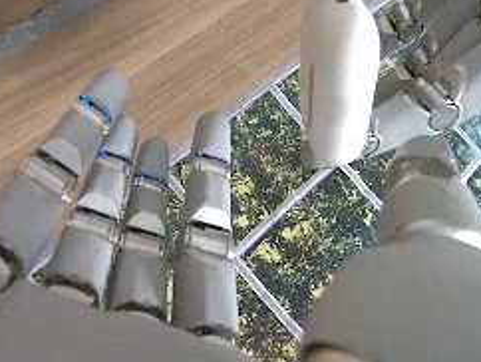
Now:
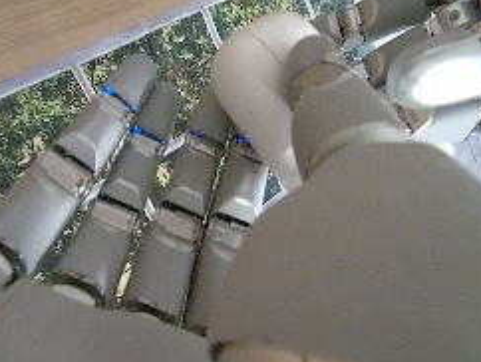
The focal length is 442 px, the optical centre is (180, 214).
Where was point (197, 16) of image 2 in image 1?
[267, 95]
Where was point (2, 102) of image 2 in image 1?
hidden
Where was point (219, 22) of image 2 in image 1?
[290, 94]
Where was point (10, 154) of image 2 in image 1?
hidden
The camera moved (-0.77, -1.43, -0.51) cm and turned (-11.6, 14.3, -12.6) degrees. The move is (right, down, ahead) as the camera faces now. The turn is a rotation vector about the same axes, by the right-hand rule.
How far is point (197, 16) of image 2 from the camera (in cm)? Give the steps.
In image 1: (267, 95)
Lens distortion: small, but non-square pixels can throw off triangulation
Estimated depth ≈ 58.7 cm
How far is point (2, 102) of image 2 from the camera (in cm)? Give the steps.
In image 1: hidden, so can't triangulate
Estimated depth ≈ 47.7 cm
